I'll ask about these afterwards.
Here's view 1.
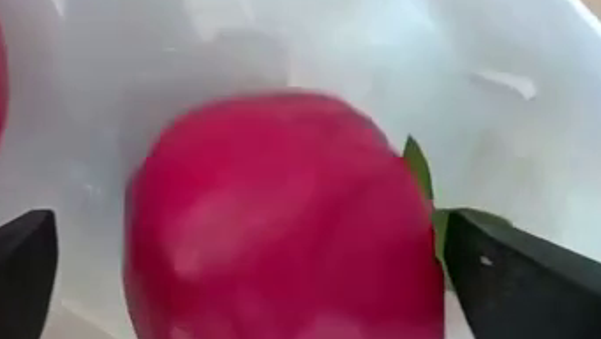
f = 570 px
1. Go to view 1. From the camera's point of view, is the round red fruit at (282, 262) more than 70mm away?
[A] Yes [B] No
[A]
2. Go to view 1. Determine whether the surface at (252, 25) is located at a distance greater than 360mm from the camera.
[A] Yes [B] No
[B]
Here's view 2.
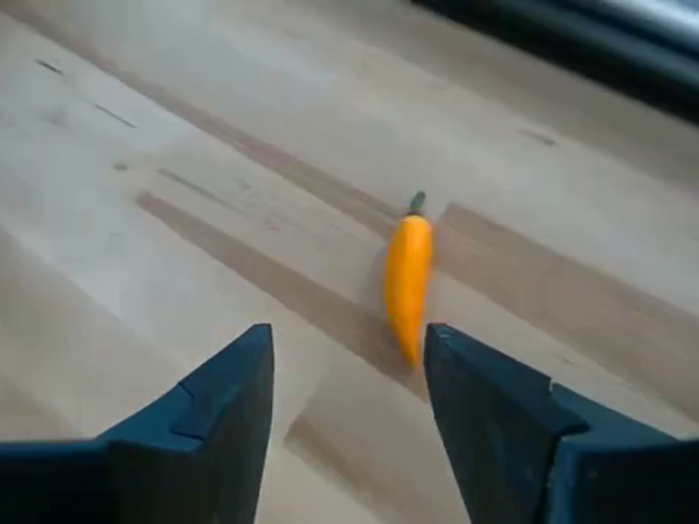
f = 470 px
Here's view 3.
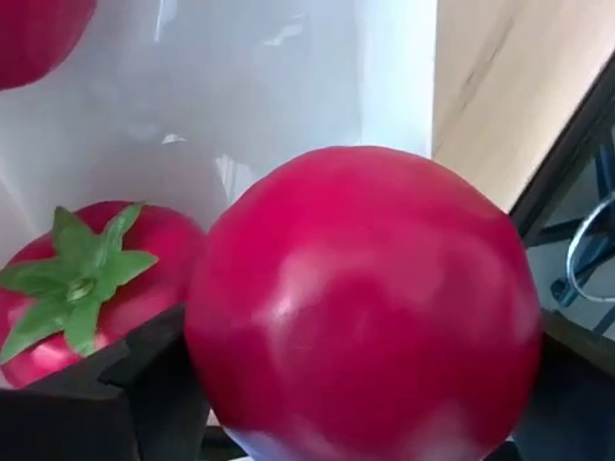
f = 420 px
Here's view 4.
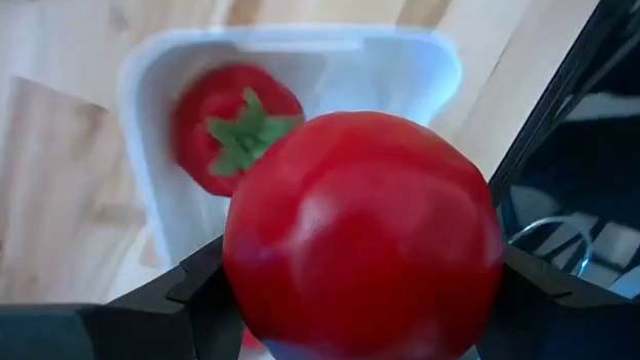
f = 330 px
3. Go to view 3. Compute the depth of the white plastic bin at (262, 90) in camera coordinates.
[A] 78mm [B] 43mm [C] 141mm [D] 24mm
[C]
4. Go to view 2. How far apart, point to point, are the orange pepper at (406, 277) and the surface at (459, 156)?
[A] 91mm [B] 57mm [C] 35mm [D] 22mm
[B]
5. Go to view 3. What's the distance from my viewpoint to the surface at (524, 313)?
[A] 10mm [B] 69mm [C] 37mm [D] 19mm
[B]
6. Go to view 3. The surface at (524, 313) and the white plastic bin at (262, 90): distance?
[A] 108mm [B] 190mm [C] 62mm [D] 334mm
[A]
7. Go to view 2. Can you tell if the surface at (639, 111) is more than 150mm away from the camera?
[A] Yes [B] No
[A]
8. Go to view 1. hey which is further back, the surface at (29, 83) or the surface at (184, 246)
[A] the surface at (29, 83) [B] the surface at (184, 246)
[A]
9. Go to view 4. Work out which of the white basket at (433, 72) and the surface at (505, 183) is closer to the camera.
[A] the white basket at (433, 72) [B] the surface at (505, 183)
[A]
